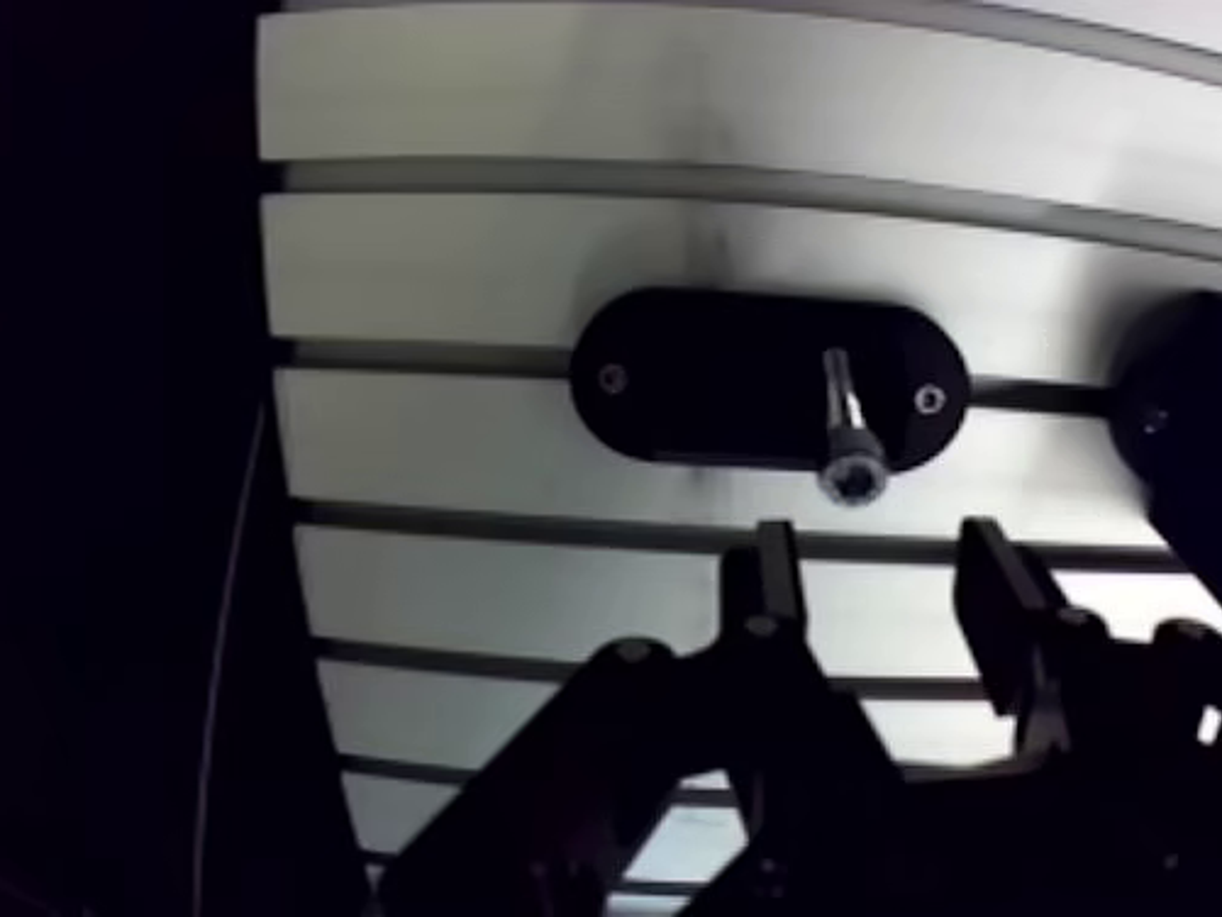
- the small black holder at (745,381) aperture needed: 1.7 inches
- the small black holder at (745,381) size along longest axis: 4.0 inches
- depth at the small black holder at (745,381): 9.1 inches
